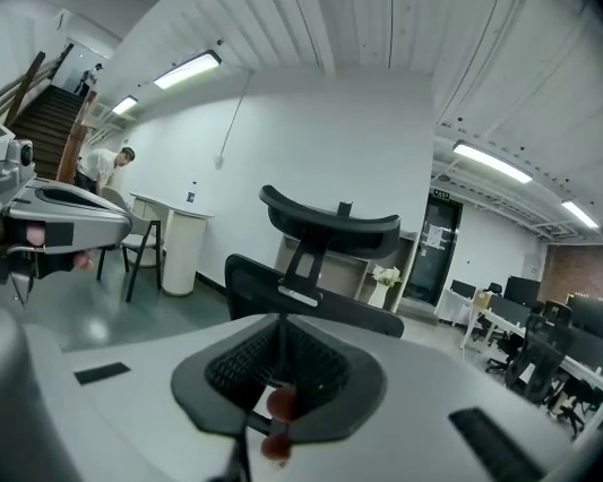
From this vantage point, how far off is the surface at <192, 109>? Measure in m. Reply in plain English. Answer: Roughly 1.75 metres.
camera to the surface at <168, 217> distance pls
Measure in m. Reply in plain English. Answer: It's roughly 1.58 metres from the lens.
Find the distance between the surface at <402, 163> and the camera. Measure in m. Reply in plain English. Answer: Close to 1.15 metres.
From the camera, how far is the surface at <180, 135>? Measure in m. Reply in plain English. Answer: I'd estimate 1.78 metres.
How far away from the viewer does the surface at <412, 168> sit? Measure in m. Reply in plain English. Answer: That's 1.13 metres.
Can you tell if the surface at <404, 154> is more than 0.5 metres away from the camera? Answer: Yes
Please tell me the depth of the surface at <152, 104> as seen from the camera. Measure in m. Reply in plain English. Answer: Roughly 2.16 metres.
